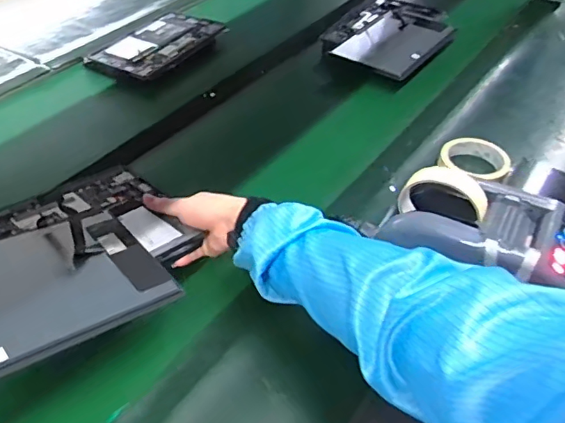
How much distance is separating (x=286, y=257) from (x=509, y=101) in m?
0.587

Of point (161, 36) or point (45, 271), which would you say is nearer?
point (45, 271)

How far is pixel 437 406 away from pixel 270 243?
0.697 ft

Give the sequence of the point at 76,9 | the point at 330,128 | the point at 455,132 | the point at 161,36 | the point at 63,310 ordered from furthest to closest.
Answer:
1. the point at 76,9
2. the point at 161,36
3. the point at 455,132
4. the point at 330,128
5. the point at 63,310

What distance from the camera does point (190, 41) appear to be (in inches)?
40.70

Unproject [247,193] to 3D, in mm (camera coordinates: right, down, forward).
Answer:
(-58, -30, 837)

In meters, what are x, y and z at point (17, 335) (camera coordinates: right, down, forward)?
(-0.222, 0.104, 0.412)

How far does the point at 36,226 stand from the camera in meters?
0.529

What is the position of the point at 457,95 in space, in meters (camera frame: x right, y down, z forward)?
(0.323, -0.216, 0.979)

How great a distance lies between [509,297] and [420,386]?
89 mm

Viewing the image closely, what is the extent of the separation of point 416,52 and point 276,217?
62.4 centimetres

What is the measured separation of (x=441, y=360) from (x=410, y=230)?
0.249 meters

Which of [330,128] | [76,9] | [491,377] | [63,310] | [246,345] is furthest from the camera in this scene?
[76,9]

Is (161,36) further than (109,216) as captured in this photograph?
Yes

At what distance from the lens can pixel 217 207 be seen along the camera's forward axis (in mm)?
571

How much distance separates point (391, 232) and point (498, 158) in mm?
292

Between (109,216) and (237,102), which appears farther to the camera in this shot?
(237,102)

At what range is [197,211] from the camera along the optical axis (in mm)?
579

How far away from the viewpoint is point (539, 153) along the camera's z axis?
0.859m

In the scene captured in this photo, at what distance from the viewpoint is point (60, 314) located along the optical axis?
1.447 ft

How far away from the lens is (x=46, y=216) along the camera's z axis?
54.4 centimetres

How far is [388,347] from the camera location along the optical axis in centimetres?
38.6

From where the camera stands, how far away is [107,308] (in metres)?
0.461
